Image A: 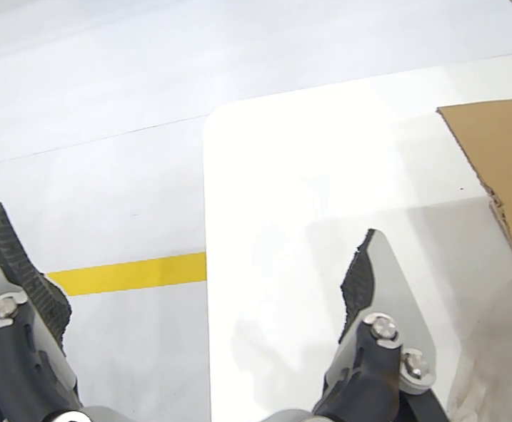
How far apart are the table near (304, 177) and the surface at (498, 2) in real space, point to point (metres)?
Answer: 1.640 metres.
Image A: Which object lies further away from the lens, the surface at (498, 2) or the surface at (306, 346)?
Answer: The surface at (498, 2).
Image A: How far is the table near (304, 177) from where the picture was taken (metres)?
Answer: 0.432 metres.
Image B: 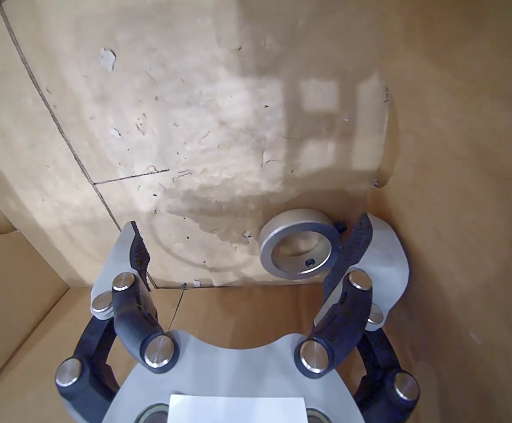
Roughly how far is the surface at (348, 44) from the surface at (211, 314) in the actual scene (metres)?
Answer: 0.204 metres.
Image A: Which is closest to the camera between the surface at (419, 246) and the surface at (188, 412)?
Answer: The surface at (419, 246).
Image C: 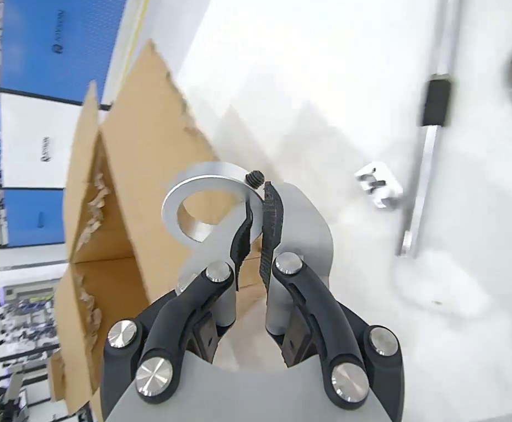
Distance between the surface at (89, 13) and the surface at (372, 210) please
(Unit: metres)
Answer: 3.079 metres.
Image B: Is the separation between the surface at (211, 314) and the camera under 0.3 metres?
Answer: Yes.
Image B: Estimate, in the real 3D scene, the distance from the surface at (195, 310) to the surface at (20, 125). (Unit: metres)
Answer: 0.185 metres.
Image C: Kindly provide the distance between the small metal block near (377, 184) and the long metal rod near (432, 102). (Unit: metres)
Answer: 0.076 metres.
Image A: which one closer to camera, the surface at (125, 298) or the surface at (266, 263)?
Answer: The surface at (266, 263).
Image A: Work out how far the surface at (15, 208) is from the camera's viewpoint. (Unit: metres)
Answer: 1.229 metres.
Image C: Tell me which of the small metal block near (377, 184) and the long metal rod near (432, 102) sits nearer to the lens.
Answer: The long metal rod.
